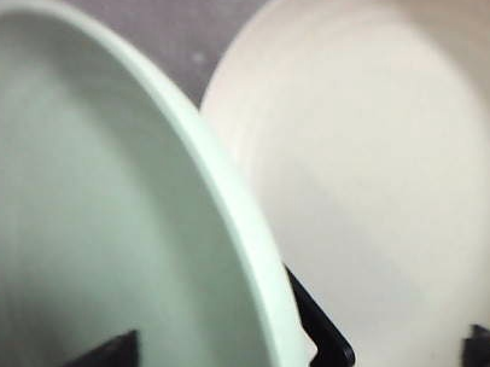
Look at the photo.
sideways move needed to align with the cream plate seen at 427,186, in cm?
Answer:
5.5 cm right
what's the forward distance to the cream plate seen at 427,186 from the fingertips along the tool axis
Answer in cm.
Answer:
11.9 cm
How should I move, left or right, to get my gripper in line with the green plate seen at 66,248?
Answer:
Left
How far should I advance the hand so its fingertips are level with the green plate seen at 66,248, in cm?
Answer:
6.8 cm
